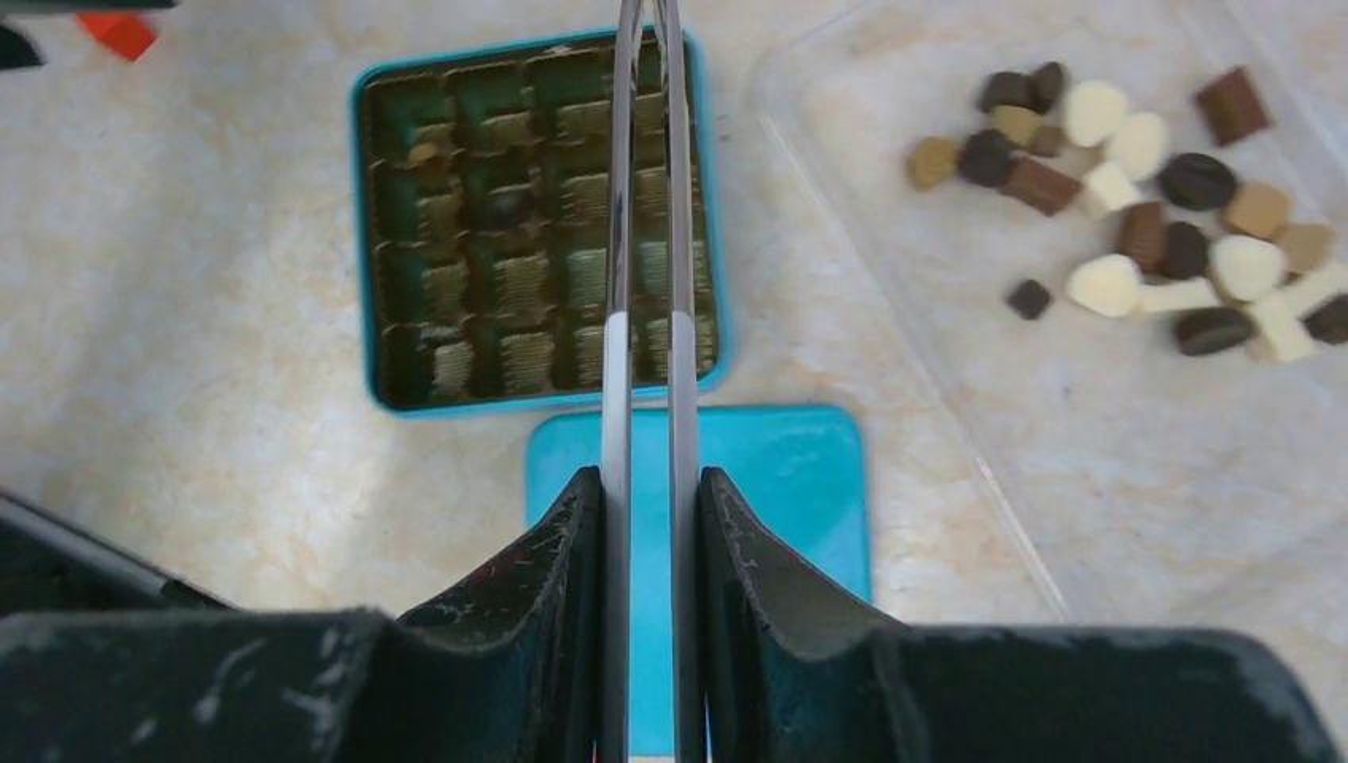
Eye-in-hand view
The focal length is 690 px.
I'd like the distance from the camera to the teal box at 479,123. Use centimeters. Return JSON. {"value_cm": 36.1}
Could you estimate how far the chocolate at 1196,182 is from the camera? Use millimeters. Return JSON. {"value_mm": 347}
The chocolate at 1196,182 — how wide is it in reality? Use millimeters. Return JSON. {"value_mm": 35}
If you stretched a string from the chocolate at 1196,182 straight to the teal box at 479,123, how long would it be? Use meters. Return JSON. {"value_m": 0.371}
